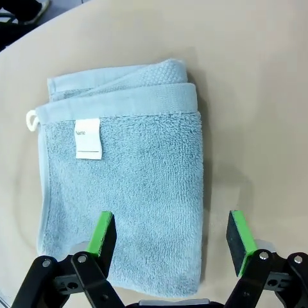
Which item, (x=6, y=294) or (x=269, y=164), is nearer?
(x=269, y=164)

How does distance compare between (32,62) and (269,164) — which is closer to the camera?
(269,164)

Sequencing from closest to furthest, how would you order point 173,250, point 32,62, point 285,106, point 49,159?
point 285,106 < point 173,250 < point 49,159 < point 32,62

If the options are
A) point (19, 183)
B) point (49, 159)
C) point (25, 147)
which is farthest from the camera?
point (19, 183)

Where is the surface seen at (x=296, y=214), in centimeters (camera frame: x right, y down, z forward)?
(9.9, 4.2, 13.7)

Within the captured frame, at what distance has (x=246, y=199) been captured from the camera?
15.4 cm

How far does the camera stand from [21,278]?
37.6cm

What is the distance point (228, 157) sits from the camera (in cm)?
15.6

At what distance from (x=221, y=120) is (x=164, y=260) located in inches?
4.61

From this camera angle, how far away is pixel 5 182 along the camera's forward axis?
0.319 meters

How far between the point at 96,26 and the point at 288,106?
0.590ft

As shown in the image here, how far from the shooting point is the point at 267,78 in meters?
0.135

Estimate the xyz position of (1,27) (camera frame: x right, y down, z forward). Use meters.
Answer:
(-1.106, -0.909, 1.228)

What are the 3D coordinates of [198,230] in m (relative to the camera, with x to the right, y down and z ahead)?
(0.032, 0.056, 0.162)

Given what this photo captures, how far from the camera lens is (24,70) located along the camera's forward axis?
25.6cm

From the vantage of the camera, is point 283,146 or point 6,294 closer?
point 283,146

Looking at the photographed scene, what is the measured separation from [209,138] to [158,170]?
0.043 metres

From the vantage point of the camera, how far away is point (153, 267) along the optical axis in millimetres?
177

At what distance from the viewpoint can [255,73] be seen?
13.8 cm

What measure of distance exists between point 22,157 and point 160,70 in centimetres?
22.9

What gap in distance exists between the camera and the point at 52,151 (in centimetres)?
22.2

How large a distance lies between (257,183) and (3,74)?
1.165 feet

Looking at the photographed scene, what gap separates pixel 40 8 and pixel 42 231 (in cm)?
187.0
